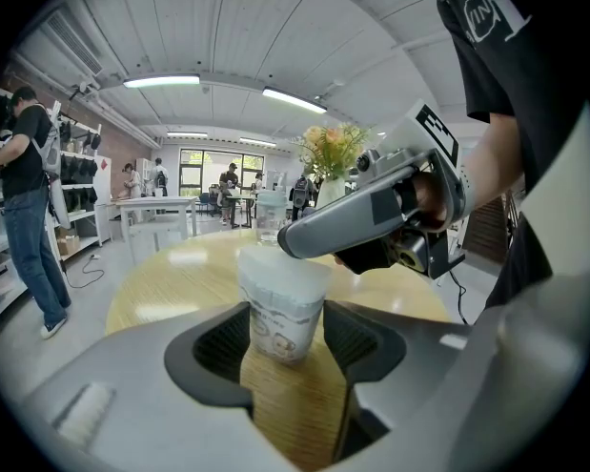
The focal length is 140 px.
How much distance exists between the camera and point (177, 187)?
443.6 cm

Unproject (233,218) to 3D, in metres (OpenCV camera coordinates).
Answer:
(-1.644, -0.455, 3.592)

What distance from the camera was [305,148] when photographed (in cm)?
27.2

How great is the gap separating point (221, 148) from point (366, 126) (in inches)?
195.51

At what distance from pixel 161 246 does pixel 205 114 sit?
3.47m

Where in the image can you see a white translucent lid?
(281,267)

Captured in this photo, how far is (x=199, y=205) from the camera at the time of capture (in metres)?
4.77

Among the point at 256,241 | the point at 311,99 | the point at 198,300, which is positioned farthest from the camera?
the point at 311,99

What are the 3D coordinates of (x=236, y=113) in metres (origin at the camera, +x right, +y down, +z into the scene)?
(-1.455, -3.140, 2.821)

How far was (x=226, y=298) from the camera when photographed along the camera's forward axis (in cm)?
17.6

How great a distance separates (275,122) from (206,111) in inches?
74.40

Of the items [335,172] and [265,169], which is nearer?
[335,172]

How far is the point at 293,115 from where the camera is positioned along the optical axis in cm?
299.7

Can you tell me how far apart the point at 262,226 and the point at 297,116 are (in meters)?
4.00

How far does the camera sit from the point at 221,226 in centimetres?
349.2

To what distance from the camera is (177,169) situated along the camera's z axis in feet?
13.88

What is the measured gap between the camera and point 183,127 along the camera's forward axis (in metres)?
2.91

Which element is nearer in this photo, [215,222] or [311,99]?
[311,99]

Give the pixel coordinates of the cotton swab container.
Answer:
(283, 325)
